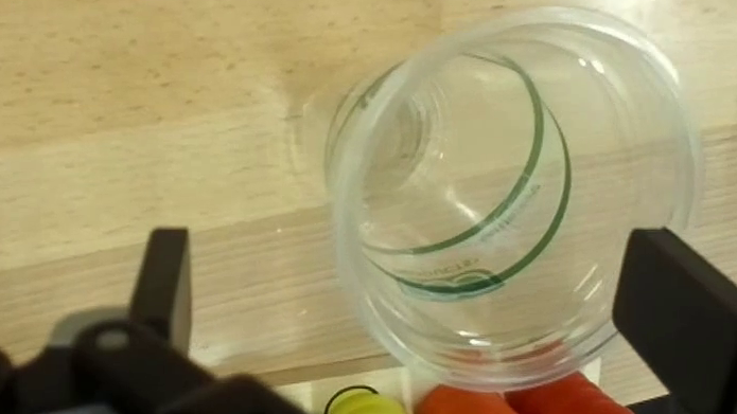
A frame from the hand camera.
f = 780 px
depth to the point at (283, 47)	27.3 cm
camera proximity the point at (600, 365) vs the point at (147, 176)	the point at (147, 176)
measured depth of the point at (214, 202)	27.8 cm
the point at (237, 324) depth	29.3 cm
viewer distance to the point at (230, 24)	26.4 cm
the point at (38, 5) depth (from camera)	24.1 cm
